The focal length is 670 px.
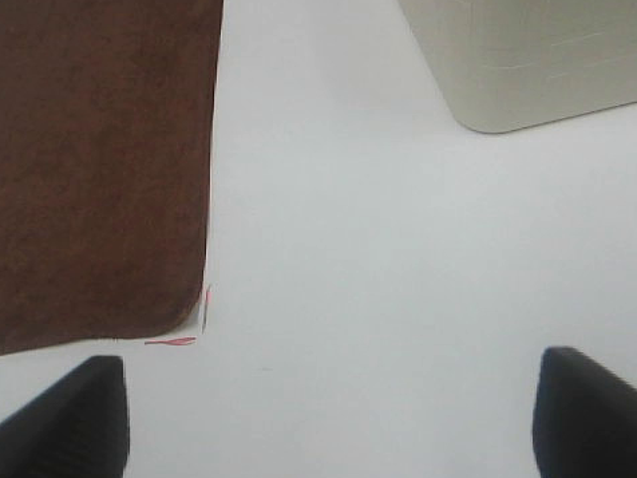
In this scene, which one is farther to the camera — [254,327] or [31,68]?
[31,68]

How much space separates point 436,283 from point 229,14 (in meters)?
0.34

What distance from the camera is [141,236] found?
0.46 meters

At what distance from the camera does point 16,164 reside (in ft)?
1.67

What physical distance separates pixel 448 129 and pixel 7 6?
438mm

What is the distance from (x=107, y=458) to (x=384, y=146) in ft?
1.31

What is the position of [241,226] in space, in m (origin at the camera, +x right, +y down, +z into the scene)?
(-0.053, -0.008, 0.458)

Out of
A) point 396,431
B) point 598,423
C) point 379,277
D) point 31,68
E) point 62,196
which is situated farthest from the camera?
point 31,68

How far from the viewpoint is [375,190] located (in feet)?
1.52

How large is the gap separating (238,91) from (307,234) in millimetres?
161

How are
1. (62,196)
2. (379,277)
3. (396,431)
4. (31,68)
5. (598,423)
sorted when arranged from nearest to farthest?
1. (598,423)
2. (396,431)
3. (379,277)
4. (62,196)
5. (31,68)

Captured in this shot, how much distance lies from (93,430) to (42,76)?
0.53 meters

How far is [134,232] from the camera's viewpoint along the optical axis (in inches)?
18.10

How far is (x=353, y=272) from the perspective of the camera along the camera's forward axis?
1.396 ft

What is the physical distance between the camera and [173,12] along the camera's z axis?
606 mm

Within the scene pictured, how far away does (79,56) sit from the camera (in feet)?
1.90

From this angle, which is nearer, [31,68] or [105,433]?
[105,433]

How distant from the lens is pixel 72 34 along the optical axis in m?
0.60

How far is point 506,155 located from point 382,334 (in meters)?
0.16

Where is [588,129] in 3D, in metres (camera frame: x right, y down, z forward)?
(0.191, -0.078, 0.473)

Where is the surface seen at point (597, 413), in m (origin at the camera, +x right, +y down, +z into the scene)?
(0.040, 0.025, 0.097)

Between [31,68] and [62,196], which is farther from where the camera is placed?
[31,68]

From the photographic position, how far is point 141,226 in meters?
0.46
